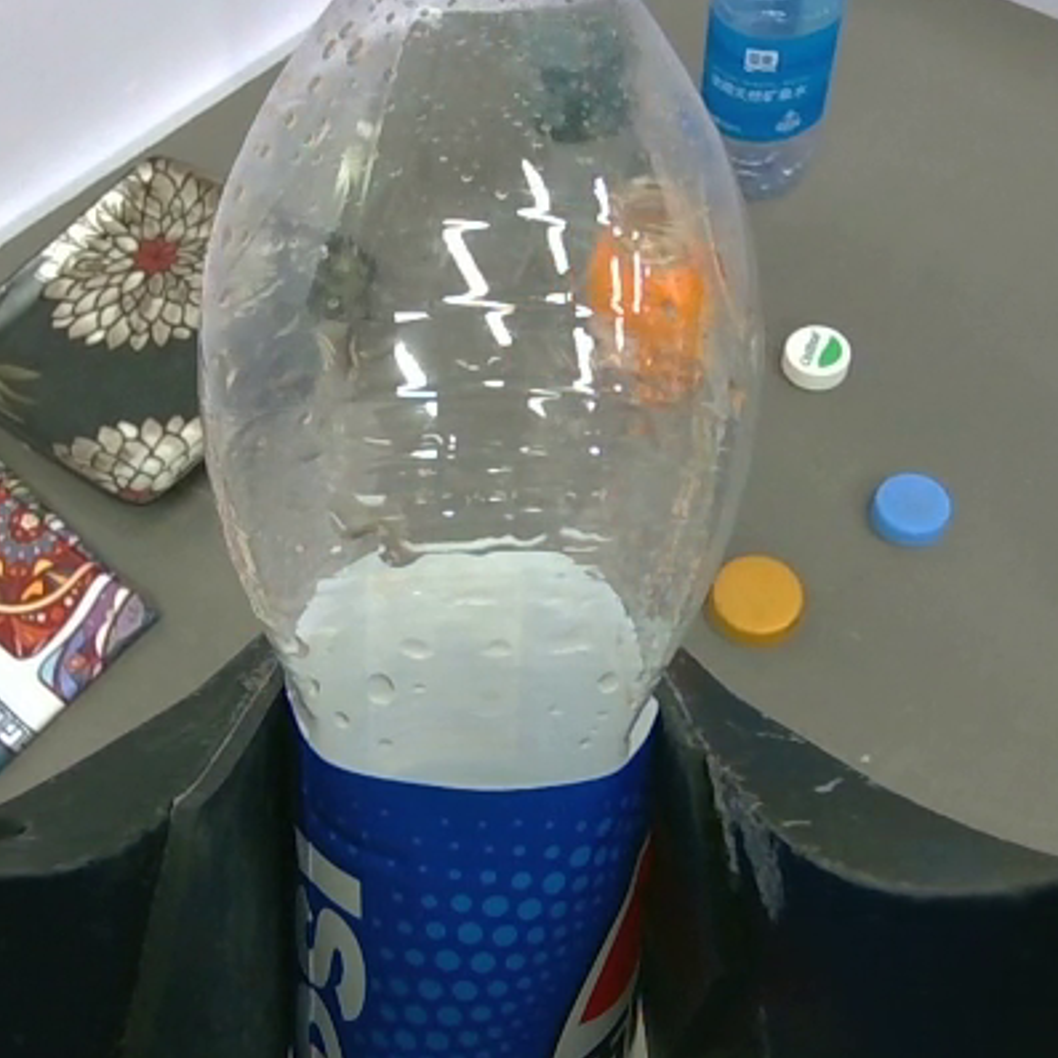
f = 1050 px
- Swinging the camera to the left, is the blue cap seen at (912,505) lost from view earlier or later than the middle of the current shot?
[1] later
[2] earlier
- 2
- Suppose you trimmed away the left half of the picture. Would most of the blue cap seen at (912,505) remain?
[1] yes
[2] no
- 1
